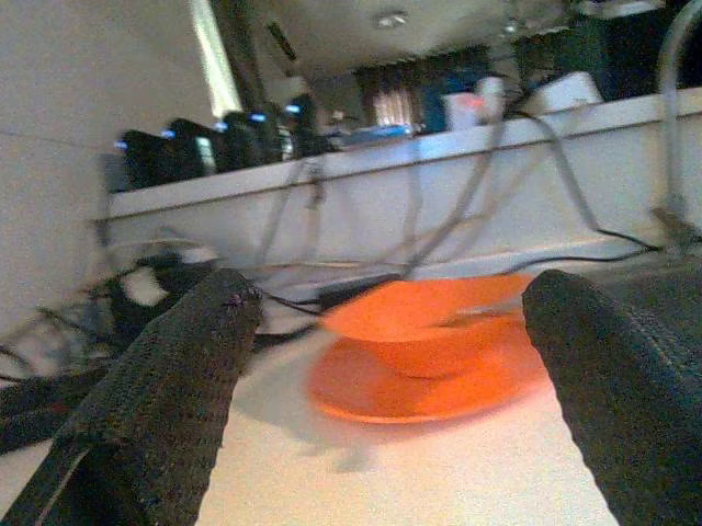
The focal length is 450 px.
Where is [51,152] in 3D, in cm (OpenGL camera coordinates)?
(-47.1, 17.6, -67.0)

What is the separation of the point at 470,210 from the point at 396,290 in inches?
10.14

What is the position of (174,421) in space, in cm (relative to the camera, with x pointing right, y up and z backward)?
(-2.7, -2.3, -6.6)

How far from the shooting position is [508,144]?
0.642 m

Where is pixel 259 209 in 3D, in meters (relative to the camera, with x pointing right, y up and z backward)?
(-0.155, 0.091, -0.706)

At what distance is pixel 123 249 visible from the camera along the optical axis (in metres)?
0.734

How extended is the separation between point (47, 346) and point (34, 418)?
250 mm

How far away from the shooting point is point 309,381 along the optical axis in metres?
0.389

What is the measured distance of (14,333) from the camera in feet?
1.807

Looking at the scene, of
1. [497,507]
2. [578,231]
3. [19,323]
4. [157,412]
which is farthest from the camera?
[578,231]

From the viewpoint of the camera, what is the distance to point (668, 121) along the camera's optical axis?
59.5 cm

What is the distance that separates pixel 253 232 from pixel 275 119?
0.191m

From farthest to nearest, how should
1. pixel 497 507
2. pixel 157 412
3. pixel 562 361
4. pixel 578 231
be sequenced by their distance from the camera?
pixel 578 231 → pixel 497 507 → pixel 562 361 → pixel 157 412

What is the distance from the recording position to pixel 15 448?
0.382m

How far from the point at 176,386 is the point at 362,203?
631 mm

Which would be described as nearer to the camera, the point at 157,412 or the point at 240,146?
the point at 157,412

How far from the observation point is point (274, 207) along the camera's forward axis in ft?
2.304

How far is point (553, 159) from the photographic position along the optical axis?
0.651 meters

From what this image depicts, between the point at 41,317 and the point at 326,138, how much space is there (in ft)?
1.529

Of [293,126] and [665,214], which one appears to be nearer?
[665,214]

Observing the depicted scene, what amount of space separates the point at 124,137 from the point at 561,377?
2.666ft

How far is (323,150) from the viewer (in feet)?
2.207
